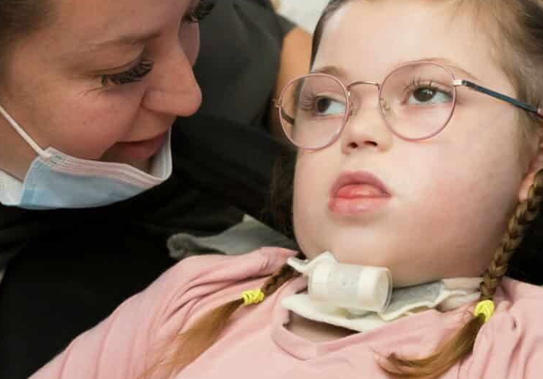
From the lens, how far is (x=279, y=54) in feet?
4.78

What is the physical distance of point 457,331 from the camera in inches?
41.7

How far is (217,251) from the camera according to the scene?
1.33 m

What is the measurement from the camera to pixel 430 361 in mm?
1022

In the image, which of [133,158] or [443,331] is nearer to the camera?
[443,331]

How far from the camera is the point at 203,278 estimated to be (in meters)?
1.22

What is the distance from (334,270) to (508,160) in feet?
0.62

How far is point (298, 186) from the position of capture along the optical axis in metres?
1.16

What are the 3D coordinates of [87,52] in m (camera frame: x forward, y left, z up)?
(1.11, 0.17, 0.12)

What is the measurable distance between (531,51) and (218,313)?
1.24ft

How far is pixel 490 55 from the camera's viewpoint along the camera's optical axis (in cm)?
113

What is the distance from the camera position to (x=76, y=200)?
4.13ft

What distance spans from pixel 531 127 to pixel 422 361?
25 centimetres

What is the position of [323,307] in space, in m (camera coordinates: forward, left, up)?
(1.10, -0.05, -0.10)

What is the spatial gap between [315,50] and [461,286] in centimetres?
29

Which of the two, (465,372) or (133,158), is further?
(133,158)

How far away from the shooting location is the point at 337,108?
3.80ft

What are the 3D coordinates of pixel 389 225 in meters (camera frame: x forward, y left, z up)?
(1.08, -0.10, -0.03)

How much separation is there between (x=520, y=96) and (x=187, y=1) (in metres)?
0.32

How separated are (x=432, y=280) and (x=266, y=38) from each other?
0.45 meters
